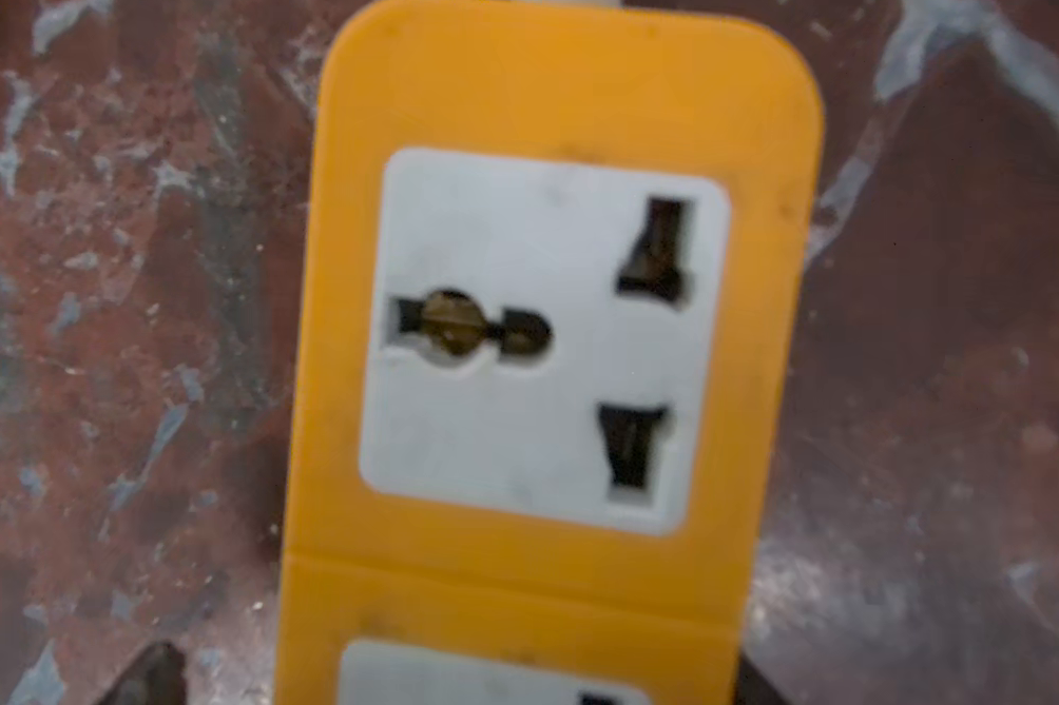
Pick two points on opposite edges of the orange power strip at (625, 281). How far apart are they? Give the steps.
Actual size ≈ 4.9 cm
Edge pixels: (306, 257), (798, 295)
Size in the image = √((798 - 306)² + (295 - 257)²) = 493 px
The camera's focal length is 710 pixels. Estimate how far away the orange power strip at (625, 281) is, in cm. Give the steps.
Distance = focal length × actual size / size in the image = 710 × 4.9 / 493 = 7.1 cm
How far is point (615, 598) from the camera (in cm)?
7.5
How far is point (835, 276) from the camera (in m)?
0.098
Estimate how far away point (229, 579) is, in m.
0.113
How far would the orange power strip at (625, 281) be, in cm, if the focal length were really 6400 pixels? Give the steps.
Distance = focal length × actual size / size in the image = 6400 × 4.9 / 493 = 63.6 cm
